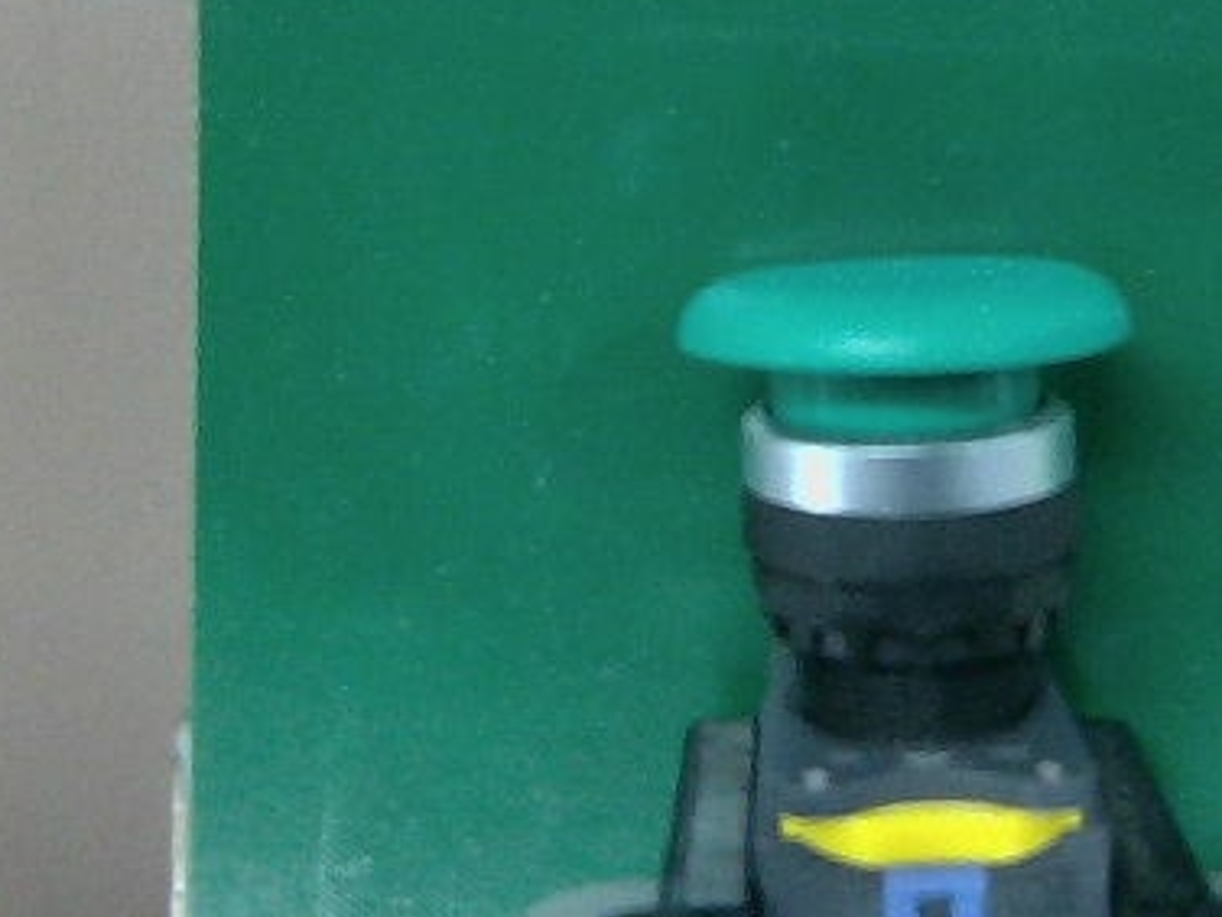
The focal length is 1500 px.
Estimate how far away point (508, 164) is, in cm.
14.8
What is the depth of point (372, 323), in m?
0.15
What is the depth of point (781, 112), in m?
0.15
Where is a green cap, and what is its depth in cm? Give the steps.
Pixel: (872, 349)
Edge pixels: (684, 349), (1106, 349)
Span in the image = 1106 - 684 = 422 px
Actual span ≈ 3.7 cm
Depth = focal length * actual span / span in the image = 1500 * 3.7 / 422 = 13.2 cm
